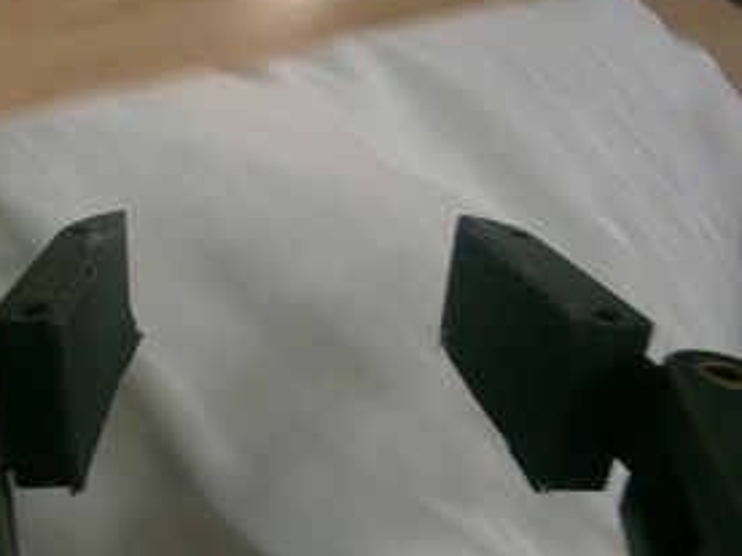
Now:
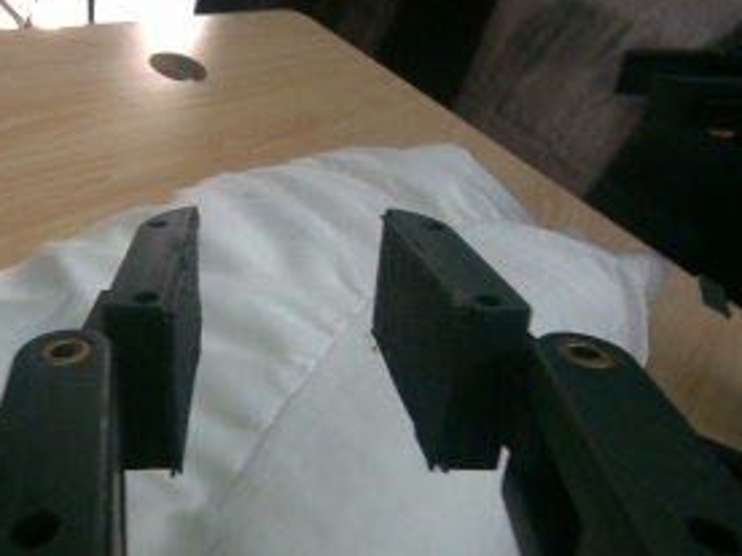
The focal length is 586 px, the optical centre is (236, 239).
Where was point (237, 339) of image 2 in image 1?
hidden
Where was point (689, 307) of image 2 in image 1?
out of view
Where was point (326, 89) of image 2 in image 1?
out of view
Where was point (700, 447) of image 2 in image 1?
on the gripper
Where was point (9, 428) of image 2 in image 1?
on the gripper
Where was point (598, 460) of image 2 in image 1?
on the gripper
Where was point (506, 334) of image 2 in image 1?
on the gripper
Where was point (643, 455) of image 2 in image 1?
on the gripper
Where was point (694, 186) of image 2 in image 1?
out of view
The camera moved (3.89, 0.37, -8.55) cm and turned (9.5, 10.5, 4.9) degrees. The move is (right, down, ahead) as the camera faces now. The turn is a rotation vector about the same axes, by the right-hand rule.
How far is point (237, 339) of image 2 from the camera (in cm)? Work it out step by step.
Match in image 1: hidden, so can't triangulate
Depth: about 29.0 cm
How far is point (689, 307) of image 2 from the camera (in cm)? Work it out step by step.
Match in image 1: out of view, so can't triangulate
Depth: about 48.7 cm
